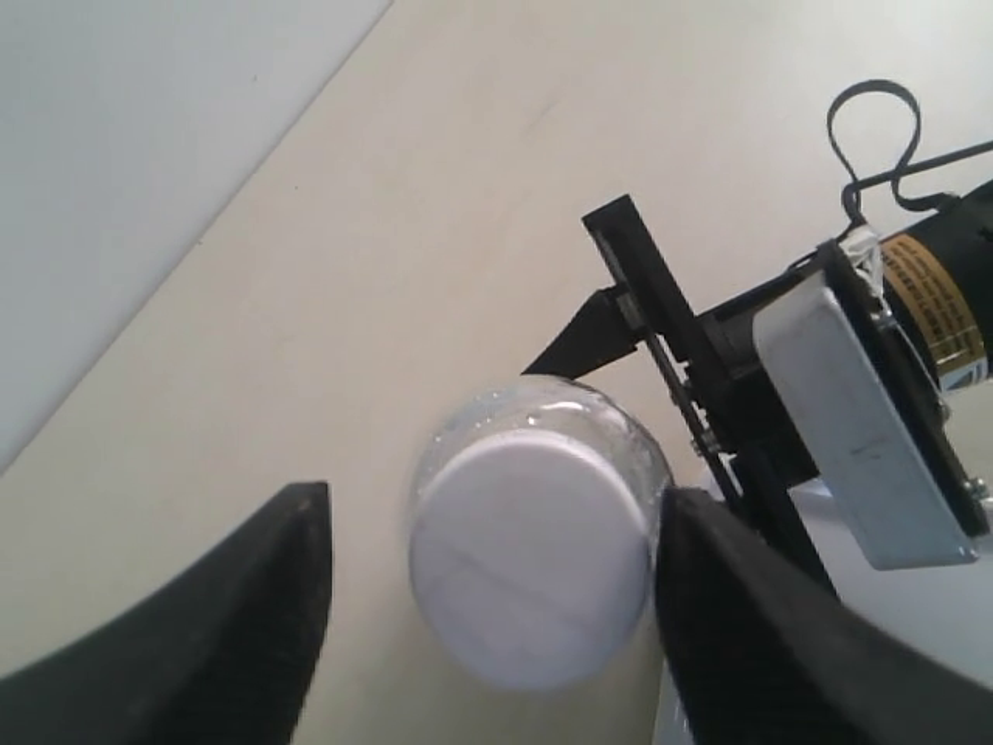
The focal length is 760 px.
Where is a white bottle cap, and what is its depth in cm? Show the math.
Position in the image: (532, 550)
Edge pixels: (529, 430), (529, 689)
Size in pixels = 689 − 430 = 259 px
True size ≈ 3.7 cm
Distance from the camera = focal length × true size ÷ size in pixels = 760 × 3.7 ÷ 259 = 10.9 cm
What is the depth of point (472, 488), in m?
0.115
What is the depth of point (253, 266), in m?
0.434
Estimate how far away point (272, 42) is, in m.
0.436
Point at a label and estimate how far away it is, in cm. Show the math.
Position in the image: (922, 283)
Edge pixels: (898, 234), (973, 384)
Size in pixels = √((973 − 898)² + (384 − 234)²) = 168 px
True size ≈ 5.2 cm
Distance from the camera = focal length × true size ÷ size in pixels = 760 × 5.2 ÷ 168 = 23.5 cm
